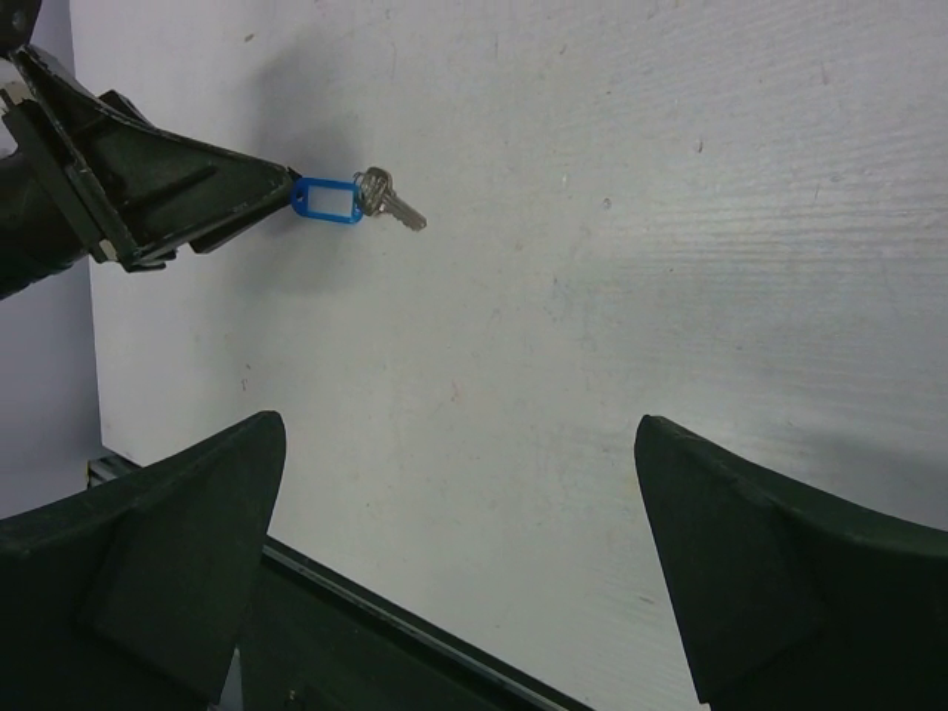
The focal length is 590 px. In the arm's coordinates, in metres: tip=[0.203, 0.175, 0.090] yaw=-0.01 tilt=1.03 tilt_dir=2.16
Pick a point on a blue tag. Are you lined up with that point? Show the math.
Blue tag: pixel (344, 218)
Going straight down, the gripper lands at: (631, 390)
Offset right in the image ≈ -0.170 m
Offset up in the image ≈ 0.079 m
Image right, in the arm's axes = (cos(yaw), sin(yaw)) = (cos(-0.01), sin(-0.01)) = (1.000, -0.010)
Image up, in the arm's axes = (-sin(yaw), cos(yaw)) = (0.010, 1.000)
Move = offset right × image right + offset up × image up = -0.170 × (1.000, -0.010) + 0.079 × (0.010, 1.000) = (-0.169, 0.081) m
Target = tip + move = (0.203, 0.175) + (-0.169, 0.081) = (0.034, 0.256) m
Length of the move = √((-0.169)² + 0.081²) = 0.187 m
Lined up (within 0.02 m)? 0.187 ≥ 0.02, so no
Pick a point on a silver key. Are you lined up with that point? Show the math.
Silver key: pixel (376, 199)
Going straight down, the gripper lands at: (631, 390)
Offset right in the image ≈ -0.142 m
Offset up in the image ≈ 0.086 m
Image right, in the arm's axes = (cos(yaw), sin(yaw)) = (cos(-0.01), sin(-0.01)) = (1.000, -0.010)
Image up, in the arm's axes = (-sin(yaw), cos(yaw)) = (0.010, 1.000)
Move = offset right × image right + offset up × image up = -0.142 × (1.000, -0.010) + 0.086 × (0.010, 1.000) = (-0.141, 0.087) m
Target = tip + move = (0.203, 0.175) + (-0.141, 0.087) = (0.062, 0.262) m
Length of the move = √((-0.141)² + 0.087²) = 0.166 m
Lined up (within 0.02 m)? 0.166 ≥ 0.02, so no
